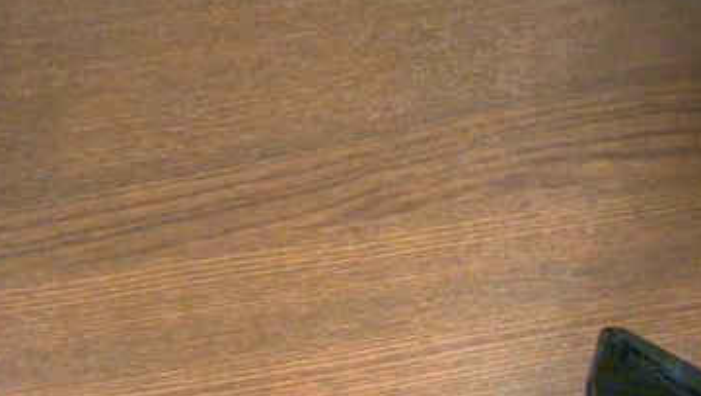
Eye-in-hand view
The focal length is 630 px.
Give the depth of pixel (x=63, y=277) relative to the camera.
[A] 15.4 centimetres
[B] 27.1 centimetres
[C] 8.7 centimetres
B

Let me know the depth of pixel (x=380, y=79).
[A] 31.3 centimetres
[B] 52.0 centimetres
A

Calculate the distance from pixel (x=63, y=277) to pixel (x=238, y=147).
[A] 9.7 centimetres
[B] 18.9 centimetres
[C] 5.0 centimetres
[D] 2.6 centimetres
A

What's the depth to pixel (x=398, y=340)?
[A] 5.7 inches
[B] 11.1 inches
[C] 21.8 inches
B

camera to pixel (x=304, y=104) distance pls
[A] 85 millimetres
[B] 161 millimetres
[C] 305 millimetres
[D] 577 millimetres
C

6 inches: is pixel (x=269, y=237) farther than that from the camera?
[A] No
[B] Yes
B

